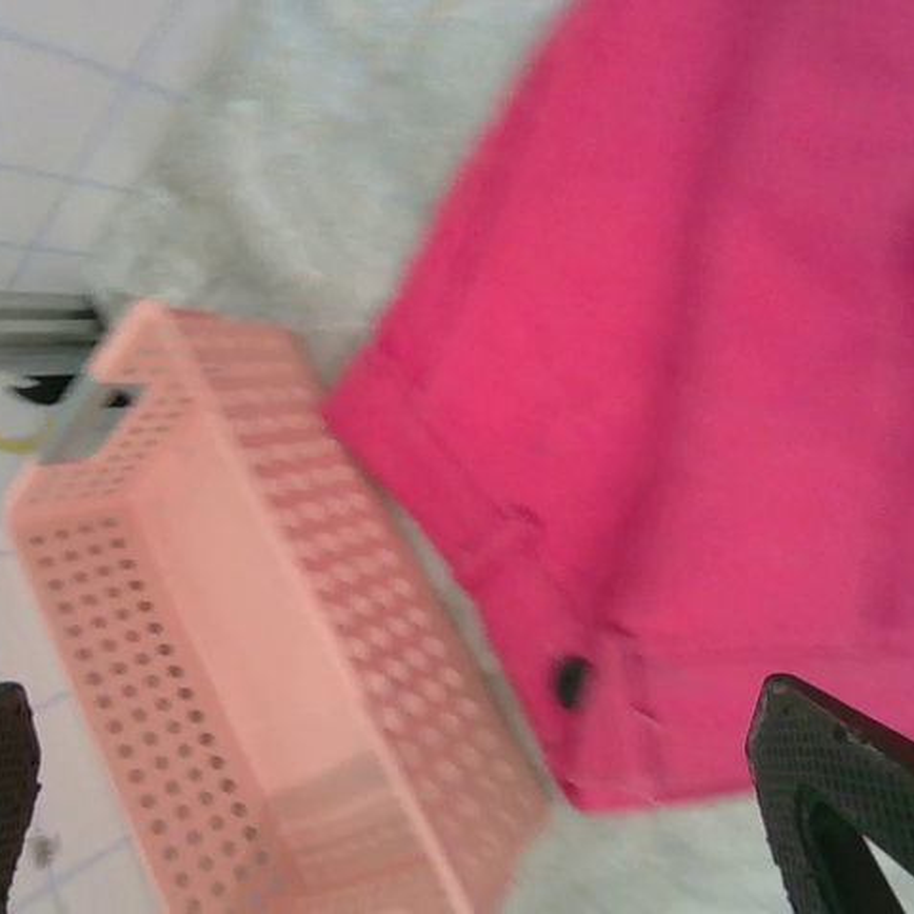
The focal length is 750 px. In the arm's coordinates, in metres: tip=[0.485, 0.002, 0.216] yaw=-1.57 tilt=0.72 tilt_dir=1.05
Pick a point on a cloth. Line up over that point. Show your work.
Cloth: at (669, 385)
Spot straight below the gripper: (754, 489)
Gap right in the picture ≈ -0.030 m
Gap up in the picture ≈ 0.036 m
Picture right, in the arm's axes = (cos(yaw), sin(yaw)) = (cos(-1.57), sin(-1.57)) = (0.001, -1.000)
Picture up, in the arm's axes = (-sin(yaw), cos(yaw)) = (1.000, 0.001)
Move = gap right * picture right + gap up * picture up = -0.030 * (0.001, -1.000) + 0.036 * (1.000, 0.001) = (0.036, 0.030) m
Goal = tip + move = (0.485, 0.002) + (0.036, 0.030) = (0.521, 0.032) m
Distance to move = sqrt(0.036^2 + 0.030^2) = 0.047 m
Lined up before moving (within 0.02 m)? 0.047 >= 0.02, so no
